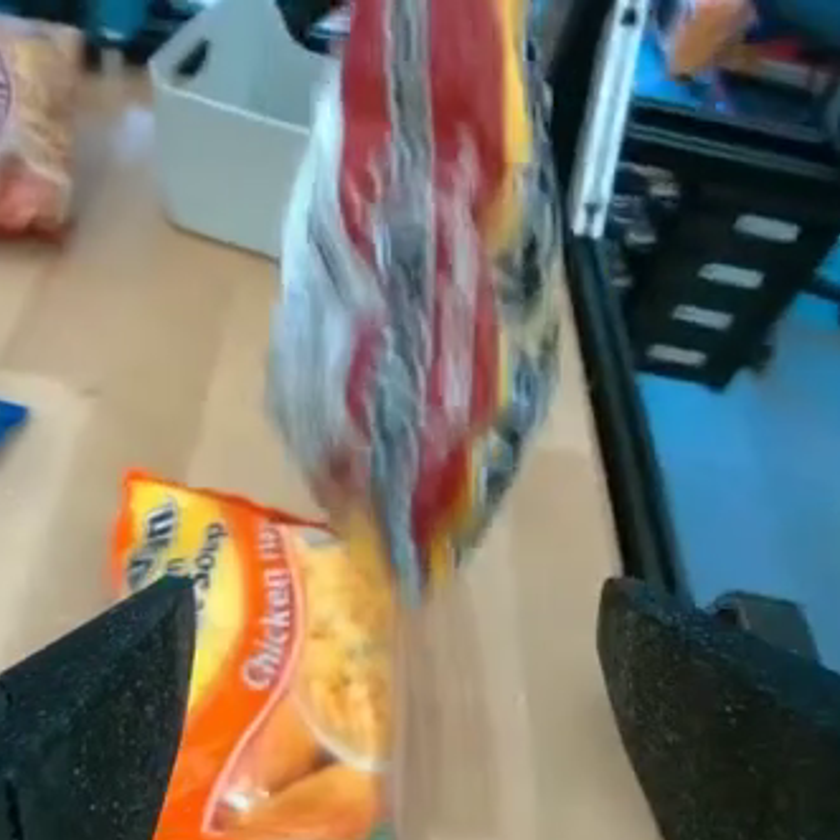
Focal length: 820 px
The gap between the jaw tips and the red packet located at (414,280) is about 2 inches.
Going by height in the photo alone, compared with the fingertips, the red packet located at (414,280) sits higher.
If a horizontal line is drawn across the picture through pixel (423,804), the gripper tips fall above it.
